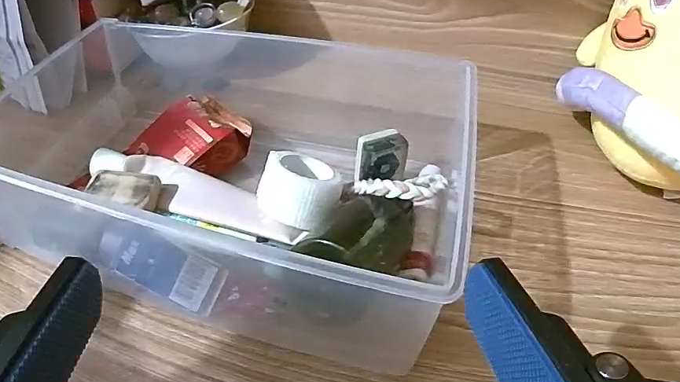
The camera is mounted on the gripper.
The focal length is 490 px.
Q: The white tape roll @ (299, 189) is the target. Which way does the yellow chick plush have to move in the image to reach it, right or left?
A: left
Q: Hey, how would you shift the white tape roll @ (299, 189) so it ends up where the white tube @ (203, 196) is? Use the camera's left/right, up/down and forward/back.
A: 49 mm left, then 7 mm down, then 28 mm forward
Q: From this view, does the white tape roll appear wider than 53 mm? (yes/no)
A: no
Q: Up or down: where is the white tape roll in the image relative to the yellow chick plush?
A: down
